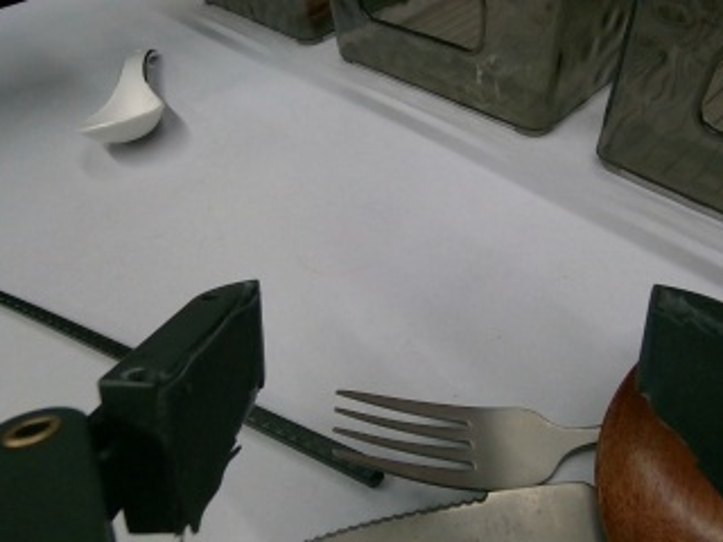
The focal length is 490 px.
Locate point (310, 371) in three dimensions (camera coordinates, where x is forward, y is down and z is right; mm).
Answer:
(161, 33, -16)

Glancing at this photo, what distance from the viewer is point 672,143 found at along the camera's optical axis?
0.17 meters

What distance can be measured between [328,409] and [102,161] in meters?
0.20

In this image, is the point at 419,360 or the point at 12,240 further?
the point at 12,240

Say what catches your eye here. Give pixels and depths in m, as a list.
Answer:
- serrated knife blade (489, 518): 0.121 m
- steel fork (432, 434): 0.138 m
- brown wooden spoon (656, 484): 0.103 m

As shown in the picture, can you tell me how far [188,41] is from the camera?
1.181 feet

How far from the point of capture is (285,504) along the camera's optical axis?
13.4 cm

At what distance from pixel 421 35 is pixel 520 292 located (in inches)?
5.73

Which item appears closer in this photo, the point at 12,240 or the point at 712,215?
the point at 712,215

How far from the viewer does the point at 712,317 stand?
0.235 feet

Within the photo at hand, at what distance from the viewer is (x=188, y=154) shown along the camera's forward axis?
261 mm

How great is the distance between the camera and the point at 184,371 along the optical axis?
0.214 ft

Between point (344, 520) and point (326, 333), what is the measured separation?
61mm

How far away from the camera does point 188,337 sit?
72 mm

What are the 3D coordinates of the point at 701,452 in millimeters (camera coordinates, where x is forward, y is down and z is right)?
(73, 29, 54)

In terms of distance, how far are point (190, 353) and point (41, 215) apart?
0.22 metres

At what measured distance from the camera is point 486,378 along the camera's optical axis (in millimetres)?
148

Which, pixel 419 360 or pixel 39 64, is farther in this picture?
pixel 39 64
